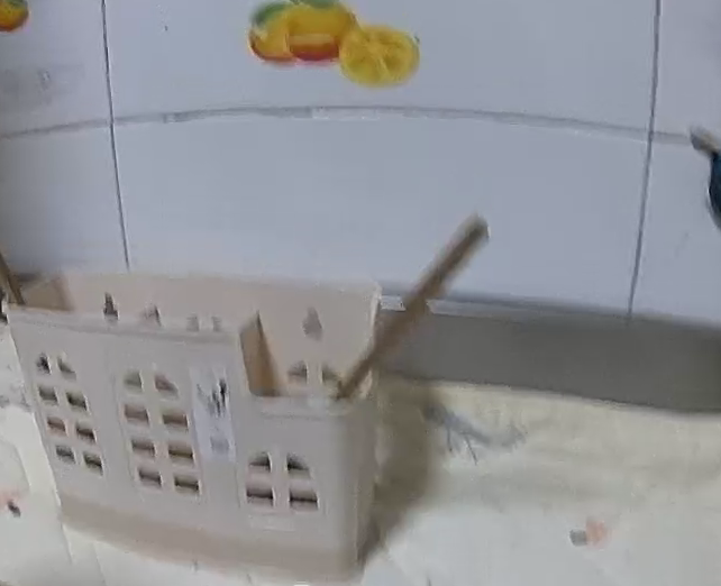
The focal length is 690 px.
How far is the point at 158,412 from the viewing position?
0.317 m

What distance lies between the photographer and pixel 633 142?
0.367 metres

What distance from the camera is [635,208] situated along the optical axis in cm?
37.9

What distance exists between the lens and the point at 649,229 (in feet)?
1.248

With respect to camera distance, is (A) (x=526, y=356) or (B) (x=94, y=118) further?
(B) (x=94, y=118)

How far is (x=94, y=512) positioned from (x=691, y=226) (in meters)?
0.385

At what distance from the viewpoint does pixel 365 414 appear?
320mm

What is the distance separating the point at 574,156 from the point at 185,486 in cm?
27.8

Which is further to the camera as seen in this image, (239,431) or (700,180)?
(700,180)

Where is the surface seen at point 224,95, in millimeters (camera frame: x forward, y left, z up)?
(409, 81, 124)

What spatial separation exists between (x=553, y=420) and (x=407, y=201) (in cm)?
15.5

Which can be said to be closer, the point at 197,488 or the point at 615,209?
the point at 197,488

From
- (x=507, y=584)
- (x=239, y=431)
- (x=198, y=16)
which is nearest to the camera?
(x=239, y=431)

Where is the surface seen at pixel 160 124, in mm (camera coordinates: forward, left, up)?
(423, 125, 112)

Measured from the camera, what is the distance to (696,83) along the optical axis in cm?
34.6

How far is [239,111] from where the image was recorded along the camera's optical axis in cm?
41.1

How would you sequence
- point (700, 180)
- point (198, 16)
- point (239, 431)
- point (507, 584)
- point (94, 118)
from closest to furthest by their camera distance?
1. point (239, 431)
2. point (507, 584)
3. point (700, 180)
4. point (198, 16)
5. point (94, 118)

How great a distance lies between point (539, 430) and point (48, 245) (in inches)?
14.23

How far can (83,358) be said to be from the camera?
0.319 meters

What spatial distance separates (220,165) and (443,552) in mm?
268

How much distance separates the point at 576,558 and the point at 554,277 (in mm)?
164

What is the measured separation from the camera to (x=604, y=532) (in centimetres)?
36.7

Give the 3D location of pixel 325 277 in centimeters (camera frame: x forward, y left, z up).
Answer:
(43.6, 2.2, 1.0)
